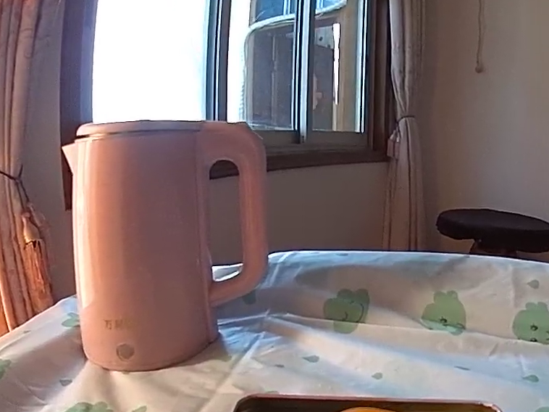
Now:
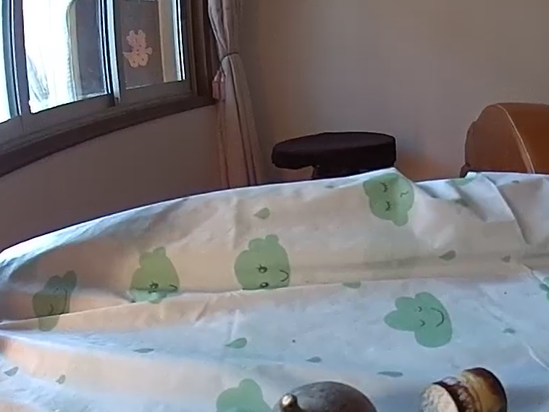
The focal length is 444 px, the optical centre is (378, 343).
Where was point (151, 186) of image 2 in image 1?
[323, 227]
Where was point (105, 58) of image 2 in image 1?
[295, 96]
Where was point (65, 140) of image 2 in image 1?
hidden
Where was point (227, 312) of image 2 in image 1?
[513, 354]
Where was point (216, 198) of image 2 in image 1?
[494, 262]
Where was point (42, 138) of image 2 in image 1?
hidden
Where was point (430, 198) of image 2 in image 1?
out of view
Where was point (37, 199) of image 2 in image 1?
[222, 213]
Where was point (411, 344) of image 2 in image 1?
out of view
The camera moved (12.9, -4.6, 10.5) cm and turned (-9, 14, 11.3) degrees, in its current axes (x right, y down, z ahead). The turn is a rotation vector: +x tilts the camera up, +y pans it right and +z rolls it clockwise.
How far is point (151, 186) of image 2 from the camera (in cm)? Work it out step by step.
Same point in image 1: (323, 227)
Lens distortion: too large to triangulate
Depth by eye ≈ 157.0 cm
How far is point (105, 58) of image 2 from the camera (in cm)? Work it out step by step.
Same point in image 1: (295, 96)
Lens distortion: too large to triangulate
Depth by eye ≈ 122.9 cm
